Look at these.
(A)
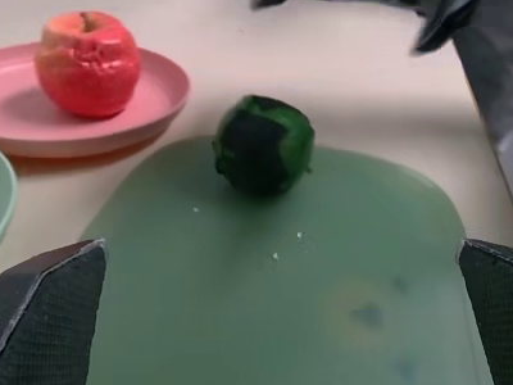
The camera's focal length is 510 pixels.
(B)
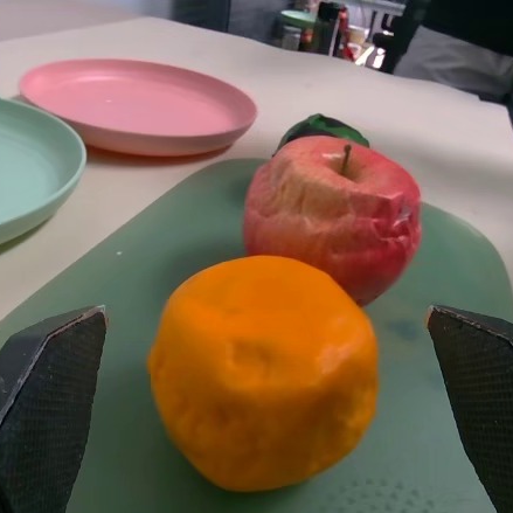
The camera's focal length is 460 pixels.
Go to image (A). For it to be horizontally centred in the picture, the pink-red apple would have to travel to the right.
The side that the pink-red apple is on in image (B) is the right.
